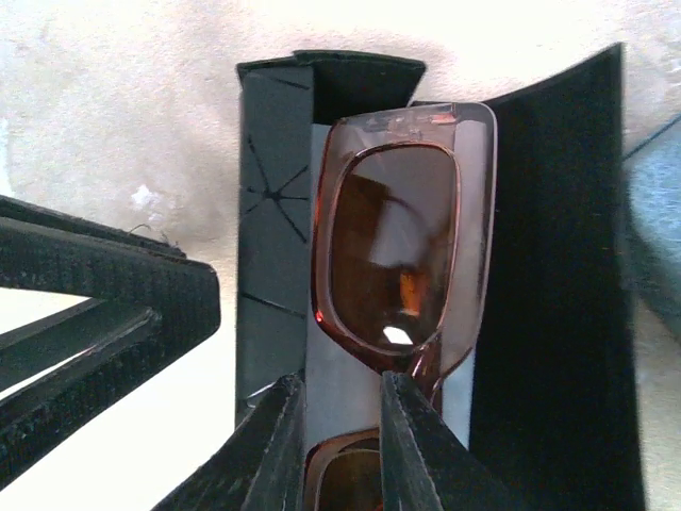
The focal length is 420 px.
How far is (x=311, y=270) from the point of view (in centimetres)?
11.6

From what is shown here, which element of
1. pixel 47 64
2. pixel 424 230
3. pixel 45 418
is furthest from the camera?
pixel 47 64

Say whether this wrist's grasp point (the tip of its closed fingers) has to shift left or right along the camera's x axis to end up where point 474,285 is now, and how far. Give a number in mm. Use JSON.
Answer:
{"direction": "right", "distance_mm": 35}

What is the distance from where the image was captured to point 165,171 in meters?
0.151

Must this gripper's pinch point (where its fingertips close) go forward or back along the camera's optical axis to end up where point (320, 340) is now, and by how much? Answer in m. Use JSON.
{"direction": "forward", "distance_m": 0.021}

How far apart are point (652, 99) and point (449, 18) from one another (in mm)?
67

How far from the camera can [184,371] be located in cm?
14.7

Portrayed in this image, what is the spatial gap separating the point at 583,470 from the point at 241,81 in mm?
153

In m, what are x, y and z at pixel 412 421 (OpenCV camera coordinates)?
(0.012, 0.028, 0.070)

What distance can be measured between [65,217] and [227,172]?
5.5 cm

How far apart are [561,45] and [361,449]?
0.137 m

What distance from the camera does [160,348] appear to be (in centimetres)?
8.9

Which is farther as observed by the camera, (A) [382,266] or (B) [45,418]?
(A) [382,266]

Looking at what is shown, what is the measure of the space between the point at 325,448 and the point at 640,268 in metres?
0.098

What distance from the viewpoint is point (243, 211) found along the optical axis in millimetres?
116

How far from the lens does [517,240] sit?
0.131m

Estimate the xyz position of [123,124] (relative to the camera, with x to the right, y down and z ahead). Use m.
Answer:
(-0.081, -0.049, 0.155)

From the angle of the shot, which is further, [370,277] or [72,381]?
[370,277]

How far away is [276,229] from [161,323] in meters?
0.039

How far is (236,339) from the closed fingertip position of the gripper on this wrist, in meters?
0.037

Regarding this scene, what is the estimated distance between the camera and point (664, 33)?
12.4 cm

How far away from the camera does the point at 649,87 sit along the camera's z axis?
0.124m

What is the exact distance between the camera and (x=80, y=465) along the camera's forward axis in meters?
0.153

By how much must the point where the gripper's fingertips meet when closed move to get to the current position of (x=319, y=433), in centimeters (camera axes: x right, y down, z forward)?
(-0.7, 1.8, 2.3)

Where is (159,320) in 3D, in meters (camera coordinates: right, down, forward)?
(-0.039, 0.014, 0.088)

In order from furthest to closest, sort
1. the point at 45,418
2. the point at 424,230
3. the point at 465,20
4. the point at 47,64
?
the point at 47,64
the point at 465,20
the point at 424,230
the point at 45,418

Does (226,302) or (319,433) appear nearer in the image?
(319,433)
